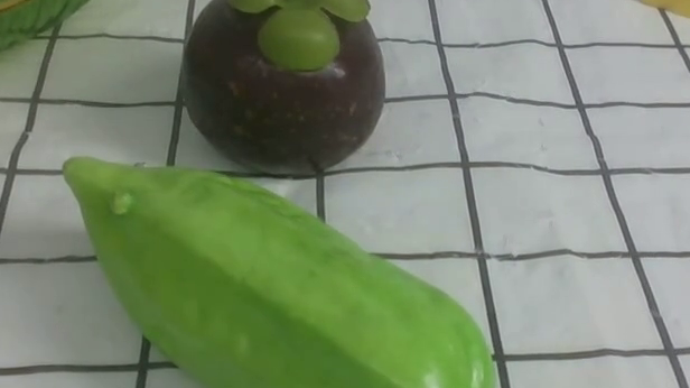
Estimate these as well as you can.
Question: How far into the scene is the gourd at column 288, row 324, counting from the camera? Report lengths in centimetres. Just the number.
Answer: 22.6

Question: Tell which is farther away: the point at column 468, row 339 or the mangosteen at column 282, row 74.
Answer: mangosteen at column 282, row 74

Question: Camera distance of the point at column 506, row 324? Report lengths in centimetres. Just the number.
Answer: 29.2

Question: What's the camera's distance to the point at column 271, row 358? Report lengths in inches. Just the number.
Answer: 9.0

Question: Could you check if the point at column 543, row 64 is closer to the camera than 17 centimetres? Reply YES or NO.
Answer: NO

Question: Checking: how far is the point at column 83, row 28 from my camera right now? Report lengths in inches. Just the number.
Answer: 15.9

